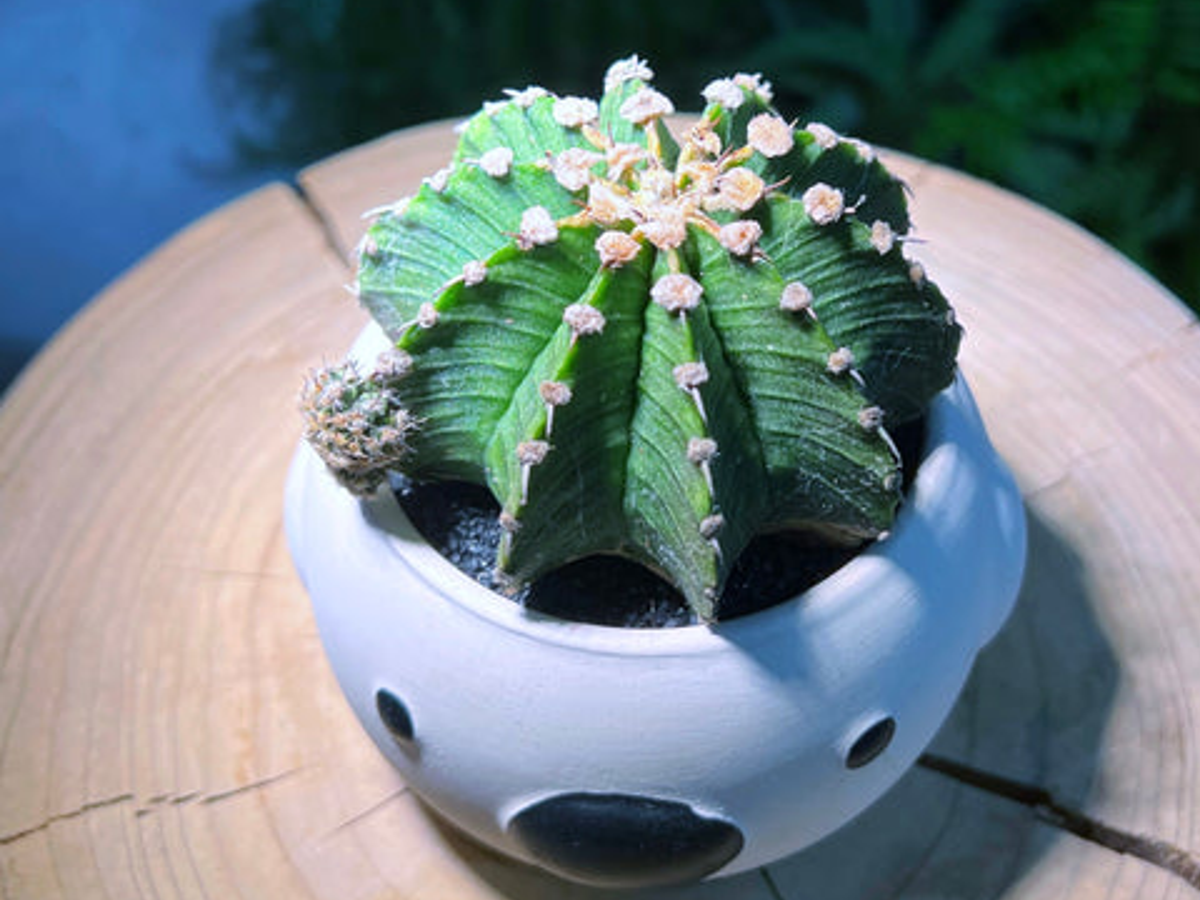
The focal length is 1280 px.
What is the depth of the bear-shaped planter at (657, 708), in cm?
15.5
